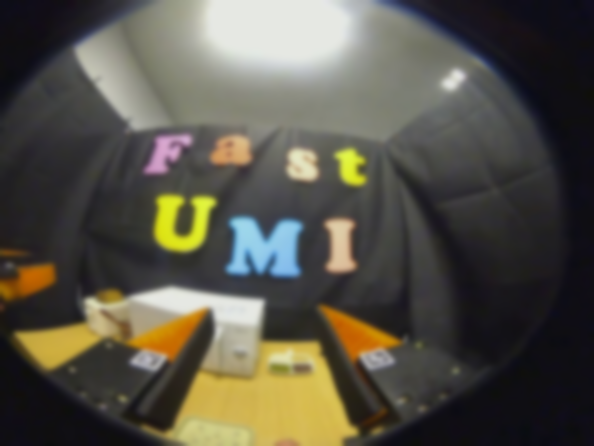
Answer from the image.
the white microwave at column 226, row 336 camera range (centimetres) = 39.7
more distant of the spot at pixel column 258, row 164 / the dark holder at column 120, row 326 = spot at pixel column 258, row 164
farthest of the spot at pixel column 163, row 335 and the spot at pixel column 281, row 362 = spot at pixel column 281, row 362
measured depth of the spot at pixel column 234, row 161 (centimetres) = 98.1
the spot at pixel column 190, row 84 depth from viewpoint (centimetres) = 156.5
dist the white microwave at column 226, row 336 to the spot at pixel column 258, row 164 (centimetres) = 90.4
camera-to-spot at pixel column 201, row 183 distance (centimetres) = 92.0
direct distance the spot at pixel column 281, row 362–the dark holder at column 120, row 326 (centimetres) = 57.1
